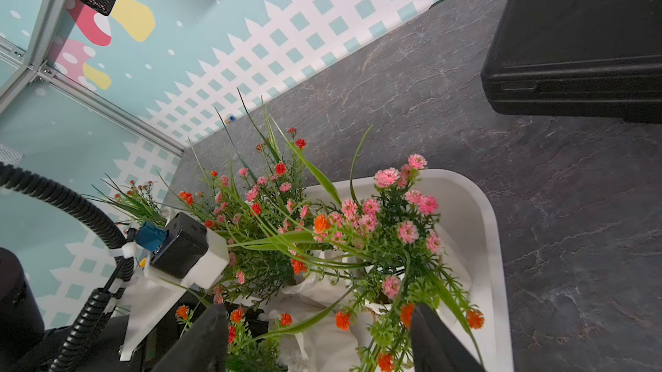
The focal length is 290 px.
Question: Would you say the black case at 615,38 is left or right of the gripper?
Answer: right

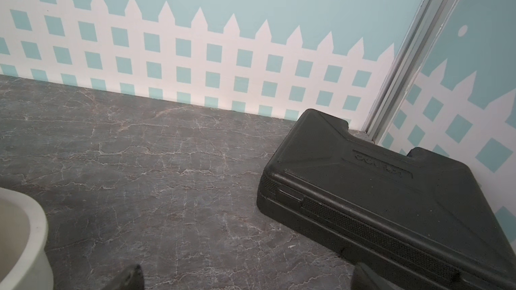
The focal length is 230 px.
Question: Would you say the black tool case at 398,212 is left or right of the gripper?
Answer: right

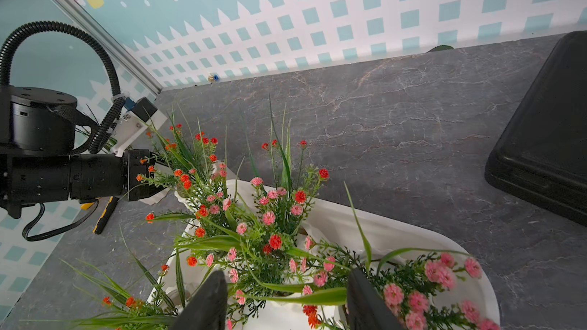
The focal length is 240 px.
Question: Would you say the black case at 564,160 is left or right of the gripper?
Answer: right

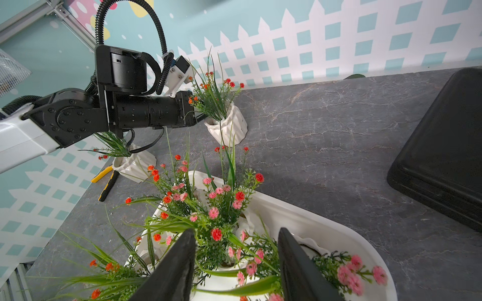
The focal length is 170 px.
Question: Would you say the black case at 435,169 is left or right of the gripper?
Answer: right

